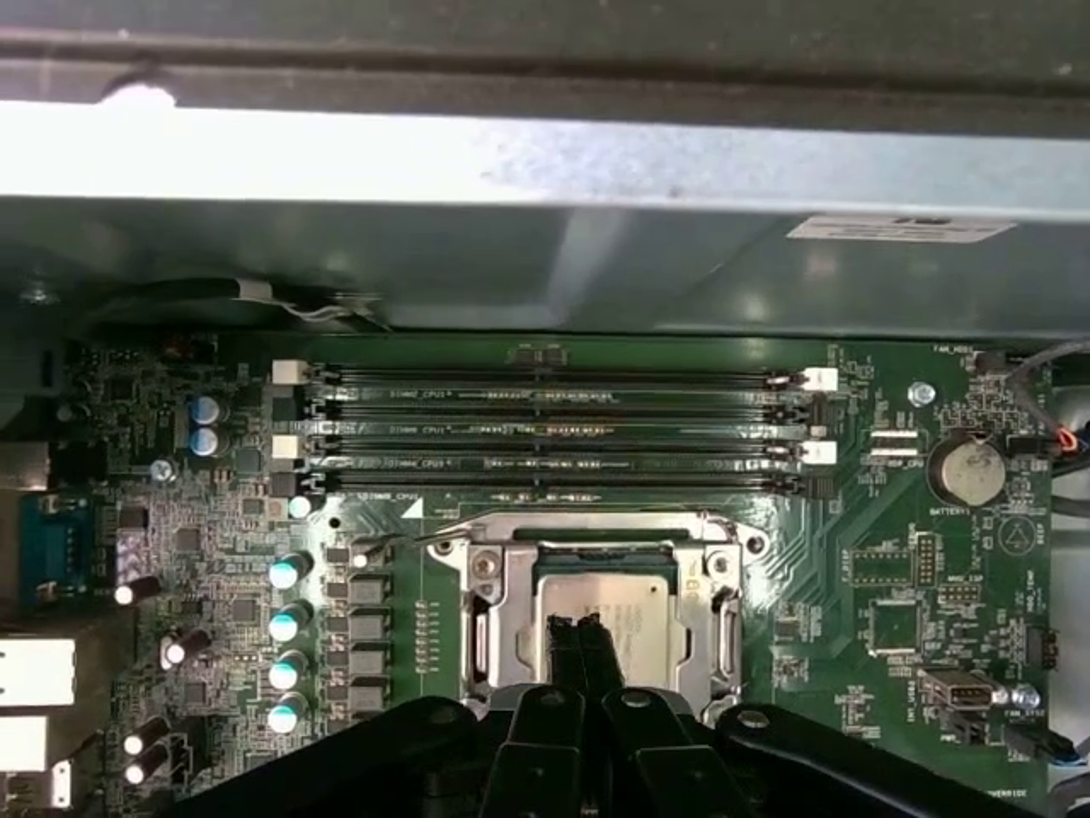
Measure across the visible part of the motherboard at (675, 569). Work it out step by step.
Physical span ≈ 30.5 cm
Edges: (41, 575), (1048, 566)
Span in the image = sqrt((1048 - 41)^2 + (575 - 566)^2) = 1007 px
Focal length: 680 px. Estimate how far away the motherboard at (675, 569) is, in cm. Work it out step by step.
Depth = focal length * physical span / span in the image = 680 * 30.5 / 1007 = 20.6 cm
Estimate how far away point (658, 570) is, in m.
0.201
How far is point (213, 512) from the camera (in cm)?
20.1
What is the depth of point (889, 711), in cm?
21.1
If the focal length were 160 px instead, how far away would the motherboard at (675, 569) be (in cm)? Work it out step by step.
Depth = focal length * physical span / span in the image = 160 * 30.5 / 1007 = 4.8 cm
